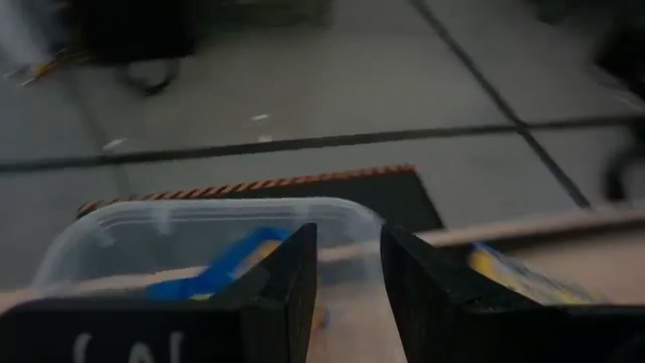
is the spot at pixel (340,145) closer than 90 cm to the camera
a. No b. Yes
a.

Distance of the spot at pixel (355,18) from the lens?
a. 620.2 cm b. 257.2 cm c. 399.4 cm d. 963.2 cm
b.

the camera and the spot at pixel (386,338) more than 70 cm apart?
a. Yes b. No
b.

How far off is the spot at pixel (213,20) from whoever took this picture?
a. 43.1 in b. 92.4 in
b.

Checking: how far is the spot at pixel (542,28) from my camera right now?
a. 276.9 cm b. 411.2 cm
a.

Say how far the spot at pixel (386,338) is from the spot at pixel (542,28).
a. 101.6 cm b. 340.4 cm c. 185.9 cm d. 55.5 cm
b.

